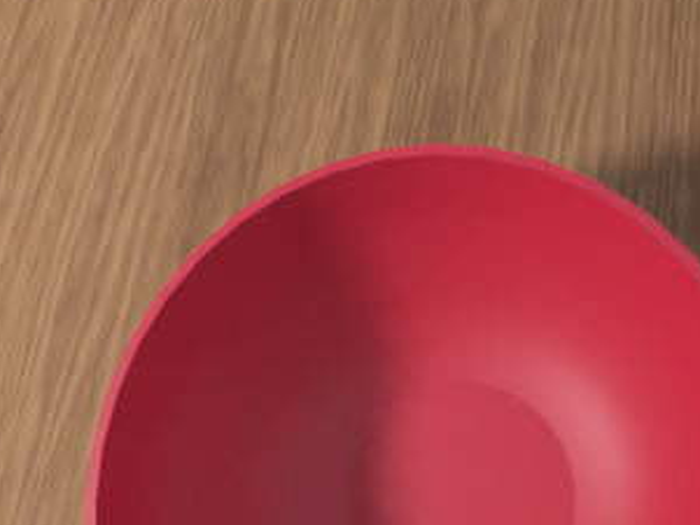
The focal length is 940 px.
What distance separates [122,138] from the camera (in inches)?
13.73

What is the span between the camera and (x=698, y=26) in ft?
0.96

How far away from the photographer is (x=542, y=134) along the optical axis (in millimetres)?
297

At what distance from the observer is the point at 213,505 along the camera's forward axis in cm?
26.6

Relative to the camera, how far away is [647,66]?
0.29m

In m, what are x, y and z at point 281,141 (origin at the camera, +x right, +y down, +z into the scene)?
(-0.024, -0.043, 0.327)

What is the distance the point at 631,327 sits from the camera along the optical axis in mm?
244

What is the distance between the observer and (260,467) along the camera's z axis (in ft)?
0.90

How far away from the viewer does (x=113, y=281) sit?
1.085 ft

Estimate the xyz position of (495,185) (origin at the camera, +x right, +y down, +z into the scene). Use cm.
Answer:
(3.8, -2.0, 24.2)
